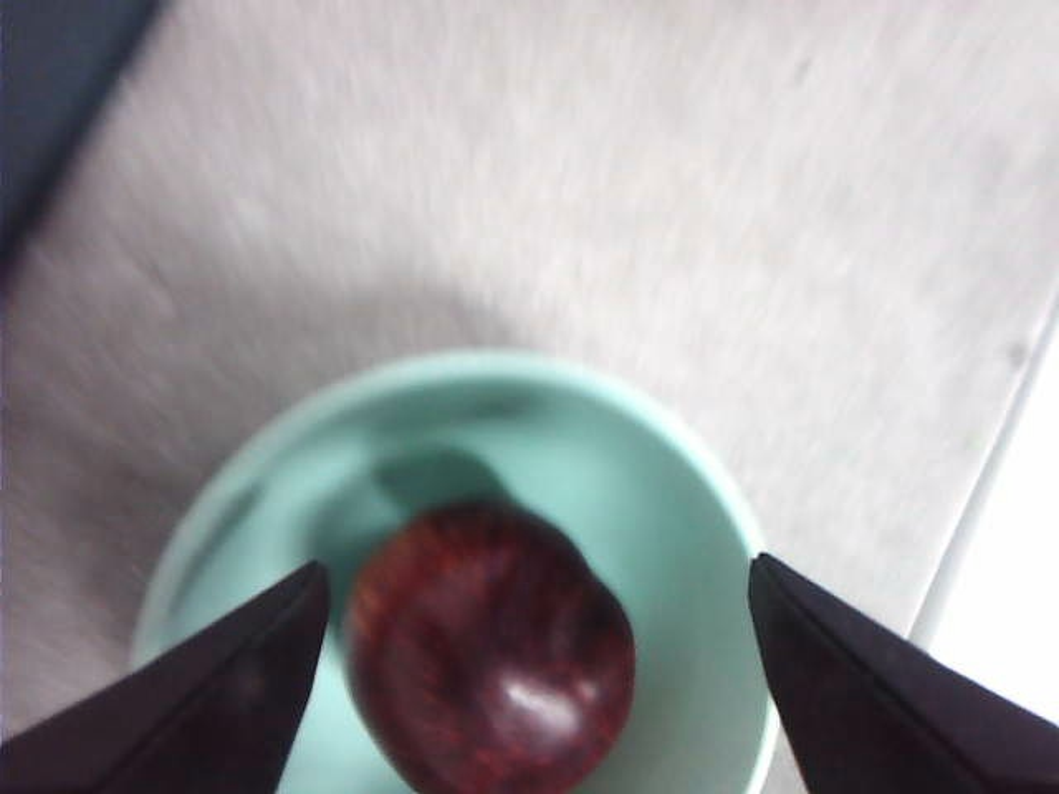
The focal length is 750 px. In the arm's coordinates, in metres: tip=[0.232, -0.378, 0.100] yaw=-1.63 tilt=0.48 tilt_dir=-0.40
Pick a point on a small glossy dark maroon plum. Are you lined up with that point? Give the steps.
Small glossy dark maroon plum: at (493, 654)
Going straight down, the gripper lands at: (520, 556)
Error right in the picture ~ -0.006 m
Error up in the picture ~ -0.017 m
Picture right, in the arm's axes = (cos(yaw), sin(yaw)) = (cos(-1.63), sin(-1.63)) = (-0.059, -0.998)
Picture up, in the arm's axes = (-sin(yaw), cos(yaw)) = (0.998, -0.059)
Move = error right * picture right + error up * picture up = -0.006 * (-0.059, -0.998) + (-0.017) * (0.998, -0.059) = (-0.017, 0.007) m
Target = tip + move = (0.232, -0.378) + (-0.017, 0.007) = (0.215, -0.371) m
Distance to move = sqrt((-0.017)**2 + 0.007**2) = 0.018 m
Lined up (within 0.02 m)? 0.018 < 0.02, so yes
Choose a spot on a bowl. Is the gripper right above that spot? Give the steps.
Bowl: at (409, 437)
Going straight down, the gripper lands at: (520, 556)
Error right in the picture ~ -0.023 m
Error up in the picture ~ 0.027 m
Picture right, in the arm's axes = (cos(yaw), sin(yaw)) = (cos(-1.63), sin(-1.63)) = (-0.059, -0.998)
Picture up, in the arm's axes = (-sin(yaw), cos(yaw)) = (0.998, -0.059)
Move = error right * picture right + error up * picture up = -0.023 * (-0.059, -0.998) + 0.027 * (0.998, -0.059) = (0.028, 0.021) m
Target = tip + move = (0.232, -0.378) + (0.028, 0.021) = (0.260, -0.357) m
Distance to move = sqrt(0.028**2 + 0.021**2) = 0.035 m
Lined up (within 0.02 m)? 0.035 >= 0.02, so no
